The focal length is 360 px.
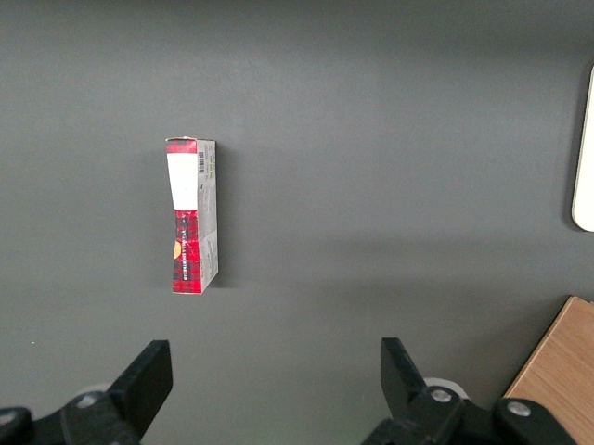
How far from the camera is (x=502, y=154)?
54.0 centimetres

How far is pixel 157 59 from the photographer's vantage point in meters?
0.513

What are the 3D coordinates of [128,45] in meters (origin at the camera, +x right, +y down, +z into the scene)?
(-0.244, -0.259, 0.509)

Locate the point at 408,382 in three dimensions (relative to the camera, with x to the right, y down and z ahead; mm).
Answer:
(32, 46, 106)

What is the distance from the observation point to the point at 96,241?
56.7 cm

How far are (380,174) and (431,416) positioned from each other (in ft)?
1.589

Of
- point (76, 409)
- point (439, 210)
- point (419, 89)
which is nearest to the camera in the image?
point (76, 409)

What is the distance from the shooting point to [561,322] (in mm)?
569

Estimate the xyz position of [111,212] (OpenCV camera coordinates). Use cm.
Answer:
(-29.2, -2.3, 55.7)

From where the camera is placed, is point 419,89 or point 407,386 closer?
point 407,386

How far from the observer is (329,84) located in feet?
1.703

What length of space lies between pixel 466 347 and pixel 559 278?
0.185 m

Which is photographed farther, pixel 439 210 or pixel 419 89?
pixel 439 210

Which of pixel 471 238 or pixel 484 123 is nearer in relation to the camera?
pixel 484 123

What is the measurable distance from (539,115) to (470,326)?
13.60 inches

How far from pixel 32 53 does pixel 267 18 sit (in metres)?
0.341

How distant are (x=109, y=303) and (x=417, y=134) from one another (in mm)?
555

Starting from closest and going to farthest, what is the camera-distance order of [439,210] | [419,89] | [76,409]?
[76,409] < [419,89] < [439,210]

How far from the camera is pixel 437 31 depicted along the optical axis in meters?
0.505

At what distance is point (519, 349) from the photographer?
60.5 centimetres

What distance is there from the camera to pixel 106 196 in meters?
0.552

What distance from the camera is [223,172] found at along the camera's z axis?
21.54 inches

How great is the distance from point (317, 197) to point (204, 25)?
0.960ft
